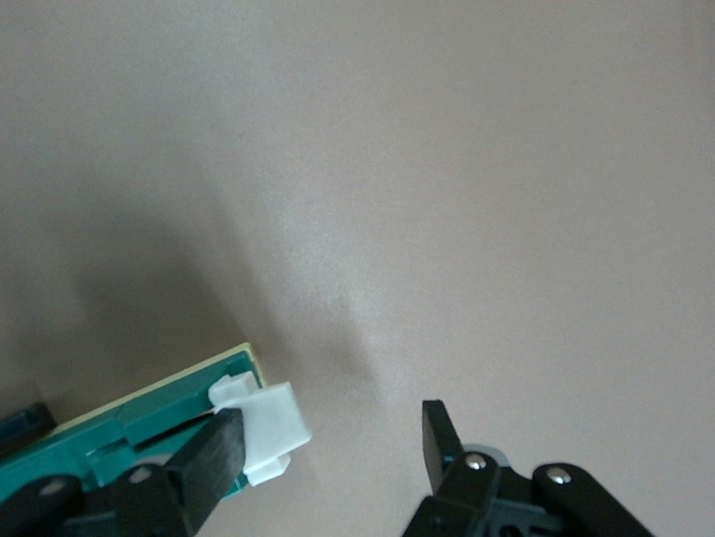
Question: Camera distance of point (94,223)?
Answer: 0.185m.

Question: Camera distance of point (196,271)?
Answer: 0.195m.

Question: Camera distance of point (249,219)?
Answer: 0.201m.

